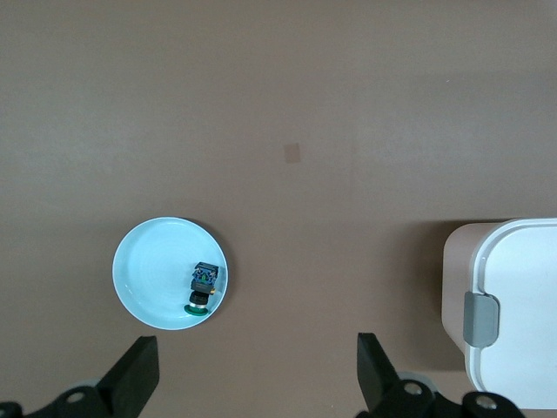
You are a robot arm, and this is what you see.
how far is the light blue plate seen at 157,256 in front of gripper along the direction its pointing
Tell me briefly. Estimated 381 millimeters.
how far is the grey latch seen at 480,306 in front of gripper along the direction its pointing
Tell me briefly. Estimated 224 millimeters.
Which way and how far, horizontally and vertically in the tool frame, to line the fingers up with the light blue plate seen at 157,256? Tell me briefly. It's 191 millimeters left and 42 millimeters down.
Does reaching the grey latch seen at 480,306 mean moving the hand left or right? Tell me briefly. Right, that's it.
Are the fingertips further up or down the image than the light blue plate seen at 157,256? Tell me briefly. The fingertips are further down in the image.
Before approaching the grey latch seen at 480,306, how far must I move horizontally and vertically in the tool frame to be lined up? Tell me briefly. It's 244 millimeters right and 68 millimeters down.
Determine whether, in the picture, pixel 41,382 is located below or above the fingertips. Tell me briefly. Pixel 41,382 appears below the fingertips in the picture.
